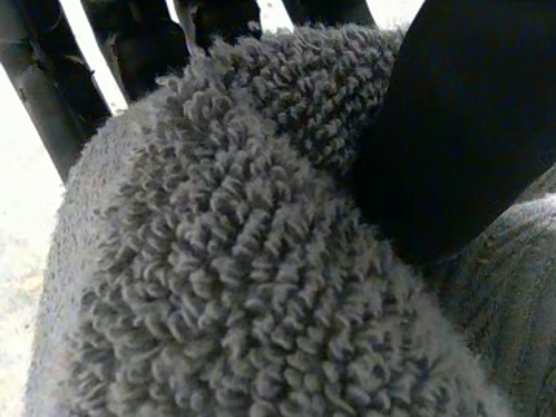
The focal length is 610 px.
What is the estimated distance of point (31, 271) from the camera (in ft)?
2.296

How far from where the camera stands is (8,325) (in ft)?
2.250

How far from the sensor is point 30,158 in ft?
2.348

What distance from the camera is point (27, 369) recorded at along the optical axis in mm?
683

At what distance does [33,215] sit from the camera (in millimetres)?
708

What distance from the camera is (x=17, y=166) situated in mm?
711

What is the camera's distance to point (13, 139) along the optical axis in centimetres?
71.3
